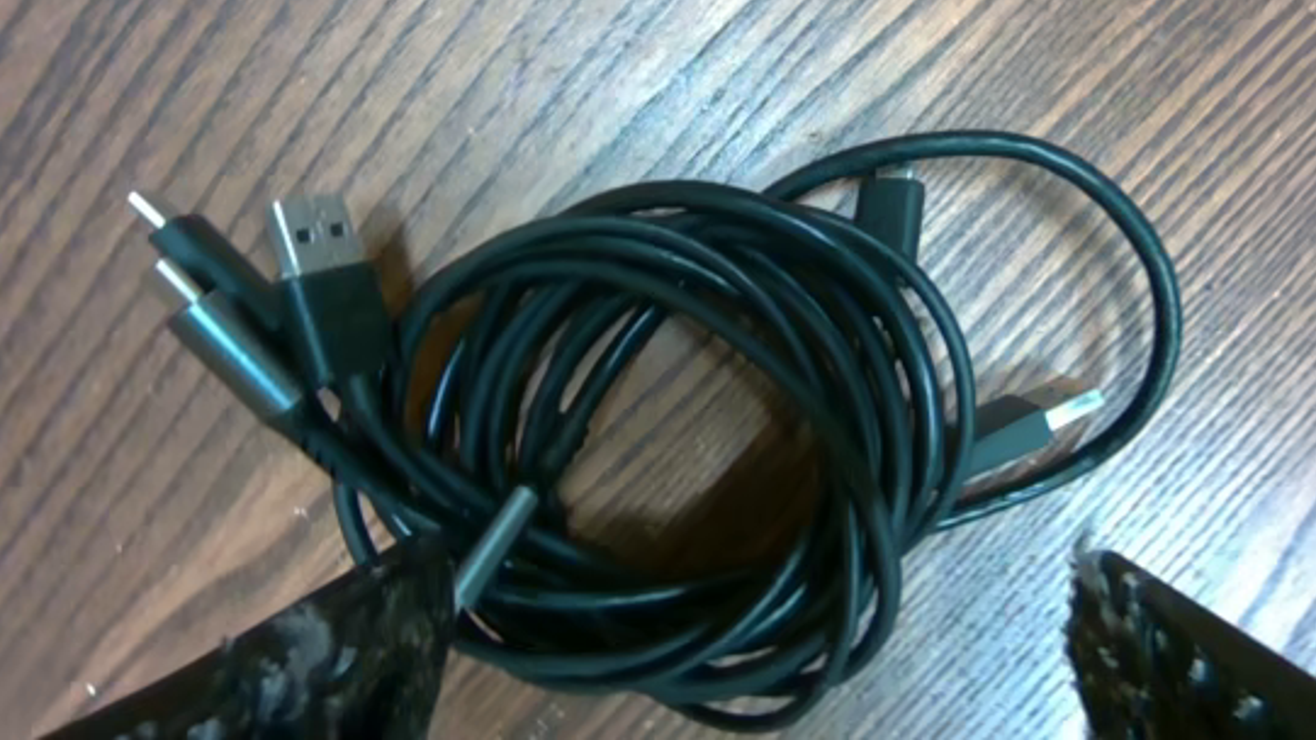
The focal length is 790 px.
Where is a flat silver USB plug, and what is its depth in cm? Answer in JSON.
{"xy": [319, 249], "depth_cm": 12.7}
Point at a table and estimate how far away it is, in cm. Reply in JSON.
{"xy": [1258, 10], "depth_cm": 16.4}
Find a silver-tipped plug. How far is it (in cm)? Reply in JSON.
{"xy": [1039, 422], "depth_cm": 15.1}
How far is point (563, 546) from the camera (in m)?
0.147
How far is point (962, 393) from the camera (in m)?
0.141
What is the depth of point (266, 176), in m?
0.156
